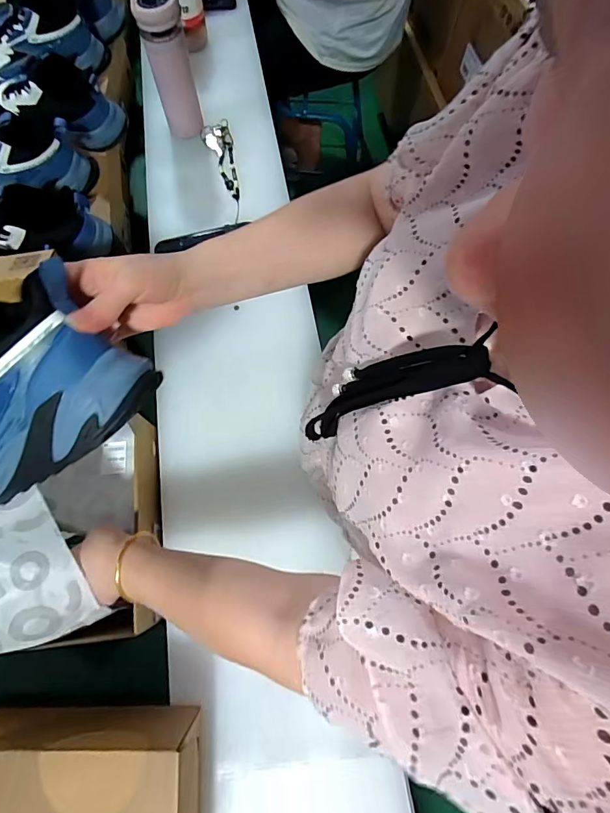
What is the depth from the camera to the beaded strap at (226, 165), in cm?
79.6
